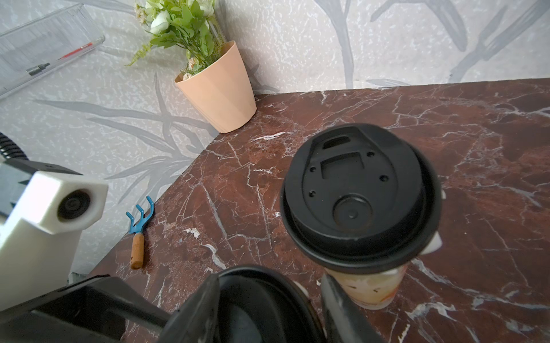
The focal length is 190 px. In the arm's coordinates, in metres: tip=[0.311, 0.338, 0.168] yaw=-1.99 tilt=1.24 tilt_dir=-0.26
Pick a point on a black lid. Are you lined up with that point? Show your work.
Black lid: at (361, 189)
Going straight down, the gripper lands at: (269, 282)
Gap right in the image ≈ 0.054 m
Gap up in the image ≈ 0.036 m
Image right, in the arm's axes = (cos(yaw), sin(yaw)) = (cos(-1.99), sin(-1.99)) = (-0.407, -0.913)
Image up, in the arm's axes = (-sin(yaw), cos(yaw)) = (0.913, -0.407)
Move = gap right × image right + gap up × image up = 0.054 × (-0.407, -0.913) + 0.036 × (0.913, -0.407) = (0.011, -0.064) m
Target = tip + move = (0.311, 0.338) + (0.011, -0.064) = (0.322, 0.274) m
Distance to move = √(0.011² + (-0.064)²) = 0.065 m
Lined up (within 0.02 m)? 0.065 ≥ 0.02, so no
